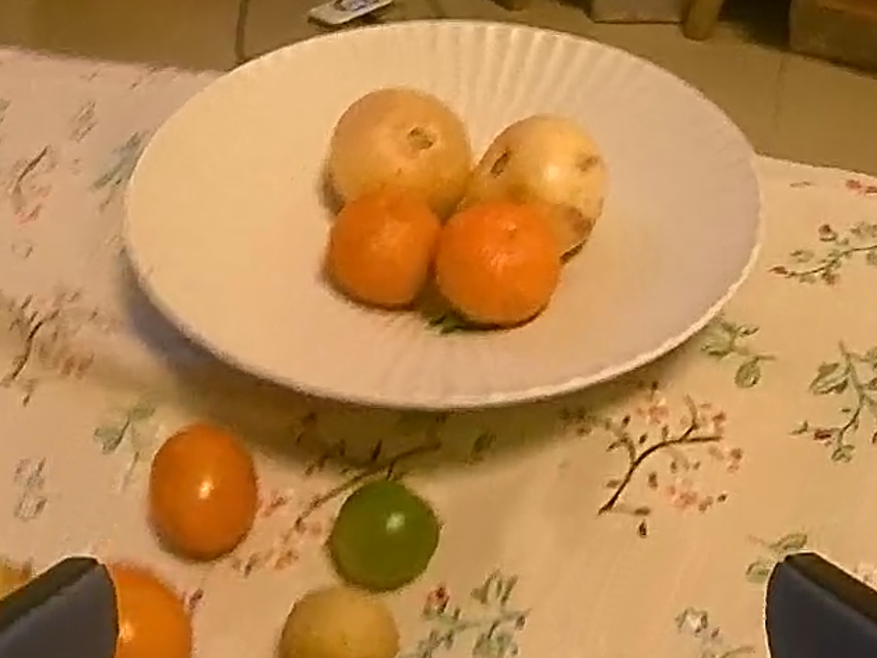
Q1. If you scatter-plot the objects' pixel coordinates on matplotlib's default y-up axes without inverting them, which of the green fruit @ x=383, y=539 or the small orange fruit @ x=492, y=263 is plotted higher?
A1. the green fruit

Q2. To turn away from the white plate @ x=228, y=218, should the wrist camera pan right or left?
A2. right

